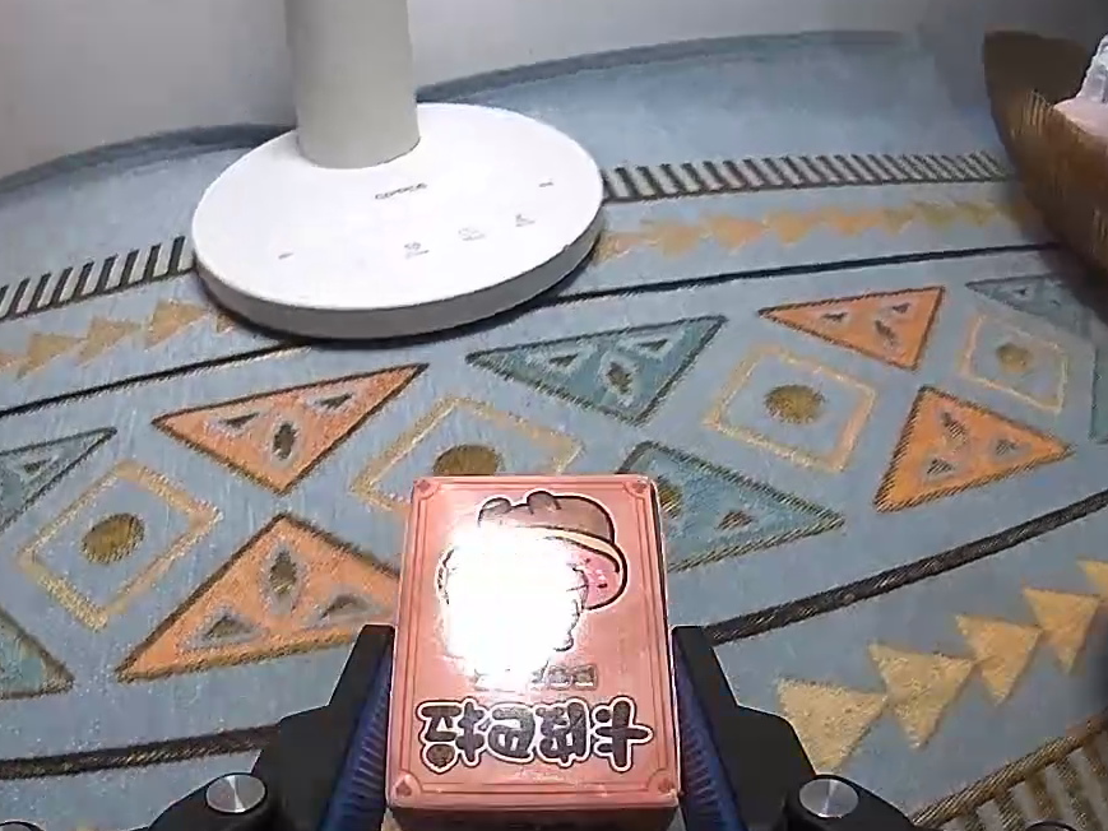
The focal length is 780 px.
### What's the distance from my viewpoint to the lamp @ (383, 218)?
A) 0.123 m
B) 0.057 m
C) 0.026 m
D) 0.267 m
D

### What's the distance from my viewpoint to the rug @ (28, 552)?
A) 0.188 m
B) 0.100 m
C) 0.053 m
A

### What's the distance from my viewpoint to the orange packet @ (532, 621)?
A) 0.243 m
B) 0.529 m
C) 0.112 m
C

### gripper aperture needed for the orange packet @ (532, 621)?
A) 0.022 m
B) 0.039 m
B

